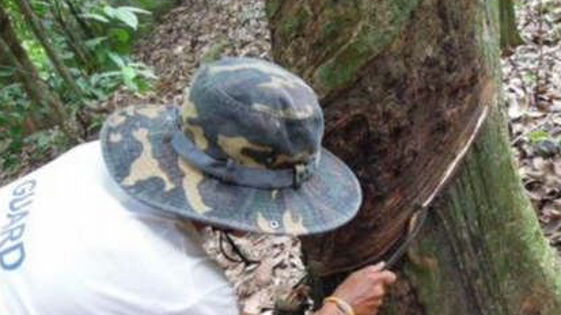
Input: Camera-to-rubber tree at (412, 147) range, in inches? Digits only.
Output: 50.8
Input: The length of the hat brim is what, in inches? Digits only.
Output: 14.2
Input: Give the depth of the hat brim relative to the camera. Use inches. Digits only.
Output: 43.8
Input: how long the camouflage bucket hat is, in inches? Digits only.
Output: 13.8
